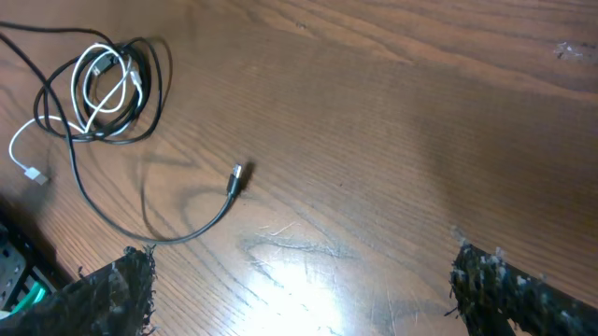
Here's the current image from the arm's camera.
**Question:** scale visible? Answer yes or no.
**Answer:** no

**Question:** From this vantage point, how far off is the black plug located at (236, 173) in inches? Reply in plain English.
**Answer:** The depth of the black plug located at (236, 173) is 12.5 inches.

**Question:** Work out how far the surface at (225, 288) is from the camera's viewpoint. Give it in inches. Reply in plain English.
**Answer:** From the viewpoint of this photo, the surface at (225, 288) is 11.8 inches away.

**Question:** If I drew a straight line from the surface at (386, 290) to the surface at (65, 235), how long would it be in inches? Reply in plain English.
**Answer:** A straight line from the surface at (386, 290) to the surface at (65, 235) would be 16.0 inches long.

